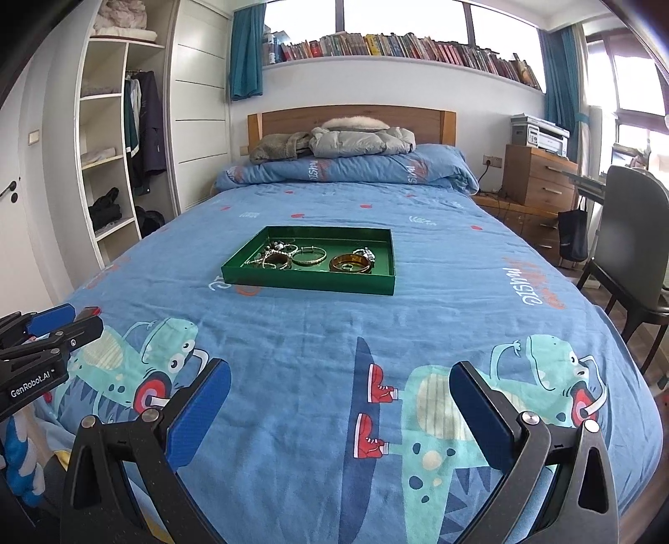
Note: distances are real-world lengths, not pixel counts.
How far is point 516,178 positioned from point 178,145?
2.31 meters

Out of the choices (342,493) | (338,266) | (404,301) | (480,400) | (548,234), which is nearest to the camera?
(480,400)

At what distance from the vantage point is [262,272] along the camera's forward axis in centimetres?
41.3

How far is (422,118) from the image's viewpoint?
1.49m

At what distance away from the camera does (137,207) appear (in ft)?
3.89

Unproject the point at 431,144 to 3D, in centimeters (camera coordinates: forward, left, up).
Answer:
(142.9, -58.9, 91.5)

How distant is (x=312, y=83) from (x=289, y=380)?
202.3cm

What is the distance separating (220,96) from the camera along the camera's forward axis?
4.894ft

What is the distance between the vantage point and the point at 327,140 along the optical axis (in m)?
1.27

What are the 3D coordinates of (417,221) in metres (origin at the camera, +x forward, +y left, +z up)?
(0.741, -0.232, 0.192)

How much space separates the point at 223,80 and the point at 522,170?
239.5 centimetres

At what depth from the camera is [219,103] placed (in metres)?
1.50

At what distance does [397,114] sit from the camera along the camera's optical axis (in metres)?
1.50

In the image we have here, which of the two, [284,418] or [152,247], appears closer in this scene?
[284,418]

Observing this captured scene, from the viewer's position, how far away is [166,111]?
1.04 metres

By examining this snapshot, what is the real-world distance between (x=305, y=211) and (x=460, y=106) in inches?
62.70

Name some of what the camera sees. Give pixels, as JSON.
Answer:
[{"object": "amber bangle", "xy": [350, 263]}]

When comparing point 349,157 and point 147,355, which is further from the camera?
point 349,157
